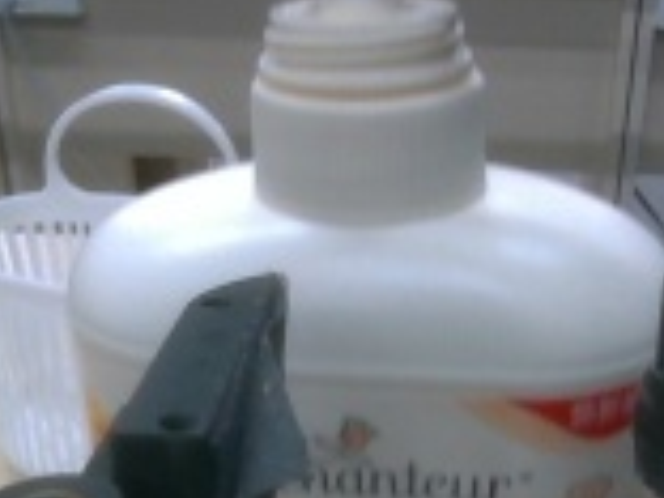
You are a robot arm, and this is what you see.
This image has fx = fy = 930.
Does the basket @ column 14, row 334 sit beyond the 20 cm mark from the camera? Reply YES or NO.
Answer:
YES
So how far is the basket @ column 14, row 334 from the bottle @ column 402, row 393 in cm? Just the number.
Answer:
24.9
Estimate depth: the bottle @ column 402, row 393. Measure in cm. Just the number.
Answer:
13.0
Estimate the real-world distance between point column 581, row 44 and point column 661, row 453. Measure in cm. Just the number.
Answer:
162.8
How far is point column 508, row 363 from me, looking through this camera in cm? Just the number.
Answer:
12.7
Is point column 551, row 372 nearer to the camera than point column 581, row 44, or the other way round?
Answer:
point column 551, row 372
